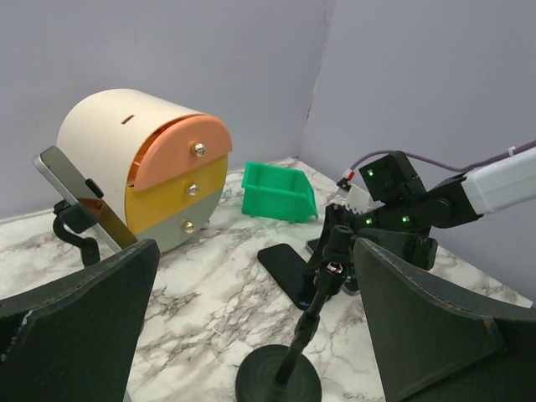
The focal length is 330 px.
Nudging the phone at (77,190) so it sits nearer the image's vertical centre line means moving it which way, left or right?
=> Right
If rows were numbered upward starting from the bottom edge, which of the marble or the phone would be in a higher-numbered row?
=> The phone
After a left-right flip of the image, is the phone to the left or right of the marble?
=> Right
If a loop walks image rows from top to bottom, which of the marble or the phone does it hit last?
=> The marble
